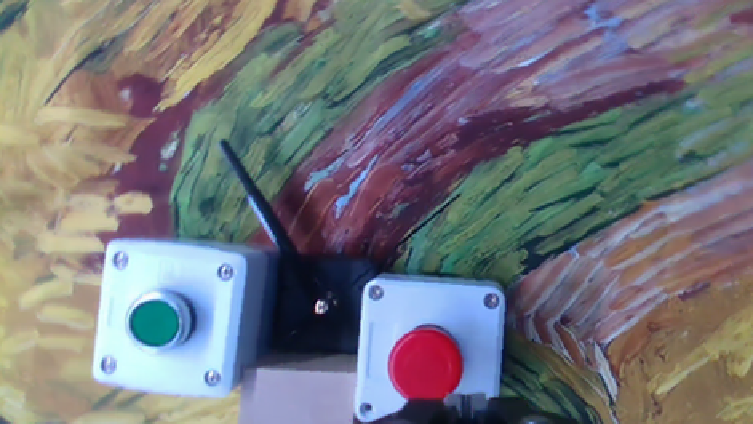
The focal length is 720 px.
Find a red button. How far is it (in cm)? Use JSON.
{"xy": [424, 362], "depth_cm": 32.7}
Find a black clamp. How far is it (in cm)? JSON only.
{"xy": [318, 304], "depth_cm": 39.7}
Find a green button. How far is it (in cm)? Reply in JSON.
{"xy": [155, 320], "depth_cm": 34.3}
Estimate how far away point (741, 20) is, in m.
0.43
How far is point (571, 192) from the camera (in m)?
0.42
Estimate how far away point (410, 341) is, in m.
0.33
